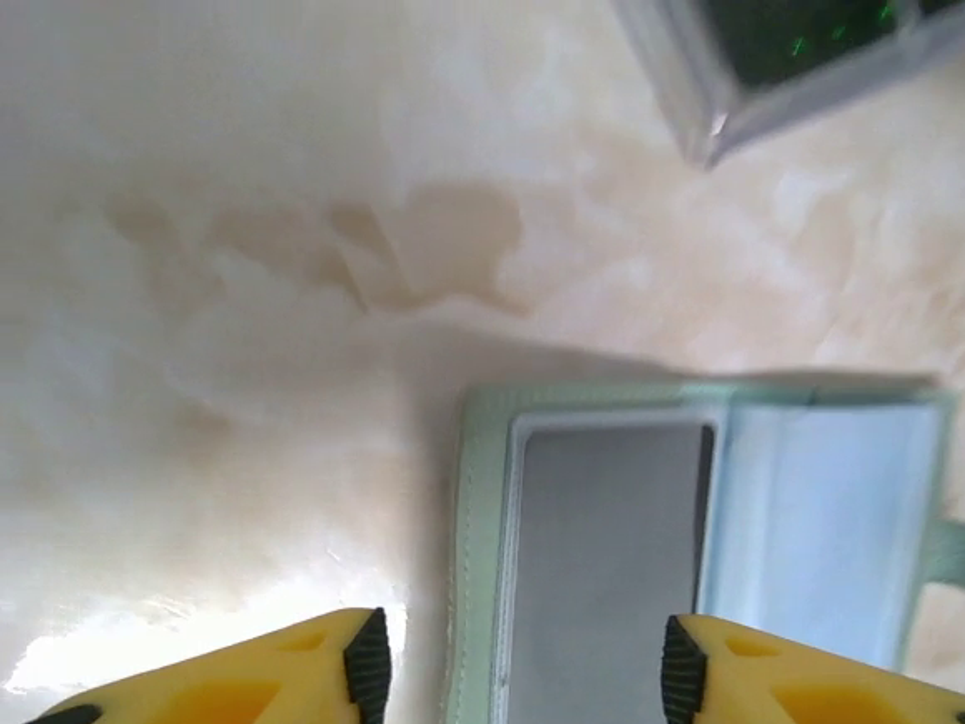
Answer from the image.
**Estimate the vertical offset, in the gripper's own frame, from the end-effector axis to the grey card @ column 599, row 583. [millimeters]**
26 millimeters down

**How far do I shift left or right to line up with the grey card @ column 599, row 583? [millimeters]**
16 millimeters right

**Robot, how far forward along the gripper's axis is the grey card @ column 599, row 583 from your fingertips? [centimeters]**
4.3 centimeters

